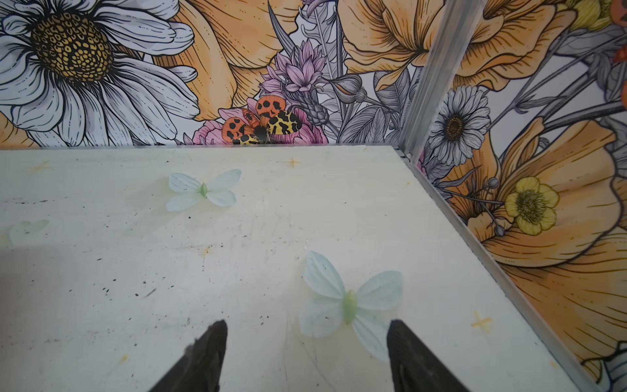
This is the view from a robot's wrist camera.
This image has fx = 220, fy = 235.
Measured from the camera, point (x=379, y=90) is 42.6 centimetres away.
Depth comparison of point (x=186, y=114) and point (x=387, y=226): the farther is point (x=186, y=114).
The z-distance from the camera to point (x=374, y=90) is 42.5 centimetres.
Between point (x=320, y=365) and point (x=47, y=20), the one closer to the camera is point (x=320, y=365).
